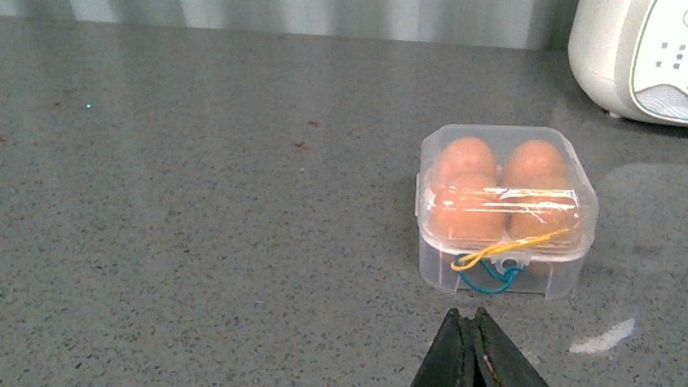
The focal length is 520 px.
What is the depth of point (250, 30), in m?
0.722
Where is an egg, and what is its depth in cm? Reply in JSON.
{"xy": [536, 158], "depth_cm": 30.9}
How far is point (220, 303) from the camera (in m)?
0.283
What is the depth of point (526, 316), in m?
0.287
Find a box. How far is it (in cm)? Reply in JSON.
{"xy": [507, 197], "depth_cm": 28.1}
